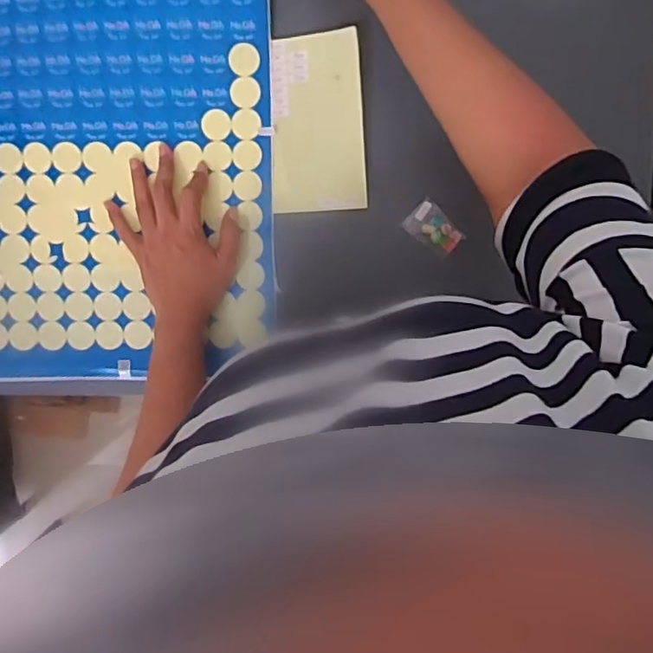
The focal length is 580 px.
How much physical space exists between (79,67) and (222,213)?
0.618 ft

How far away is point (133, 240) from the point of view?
562 millimetres

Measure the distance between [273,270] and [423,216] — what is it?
0.156 metres

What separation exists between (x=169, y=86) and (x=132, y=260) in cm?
17.1

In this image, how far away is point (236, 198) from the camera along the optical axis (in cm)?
56.9

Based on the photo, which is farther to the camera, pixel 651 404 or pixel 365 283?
pixel 365 283

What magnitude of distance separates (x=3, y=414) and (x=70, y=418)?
140mm

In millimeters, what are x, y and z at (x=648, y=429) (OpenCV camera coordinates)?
(132, 42, 236)

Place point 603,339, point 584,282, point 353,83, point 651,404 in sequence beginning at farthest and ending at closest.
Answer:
point 353,83 → point 584,282 → point 603,339 → point 651,404

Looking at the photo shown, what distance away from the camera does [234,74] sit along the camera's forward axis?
552 millimetres

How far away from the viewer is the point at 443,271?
1.841 ft

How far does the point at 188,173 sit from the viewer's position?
56.5 centimetres

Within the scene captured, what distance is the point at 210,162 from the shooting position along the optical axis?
0.566 metres

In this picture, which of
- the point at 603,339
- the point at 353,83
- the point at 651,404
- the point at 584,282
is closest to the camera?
the point at 651,404

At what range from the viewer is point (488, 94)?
0.425 meters

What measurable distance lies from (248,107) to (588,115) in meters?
0.339

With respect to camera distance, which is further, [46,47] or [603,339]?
[46,47]

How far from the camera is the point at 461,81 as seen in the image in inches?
17.14

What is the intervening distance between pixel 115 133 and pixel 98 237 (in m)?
0.102

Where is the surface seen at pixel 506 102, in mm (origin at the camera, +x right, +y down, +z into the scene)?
(130, -162, 419)

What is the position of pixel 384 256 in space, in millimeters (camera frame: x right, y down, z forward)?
(56, -68, 562)

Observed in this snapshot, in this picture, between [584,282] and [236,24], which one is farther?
[236,24]

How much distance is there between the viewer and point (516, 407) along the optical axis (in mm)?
269
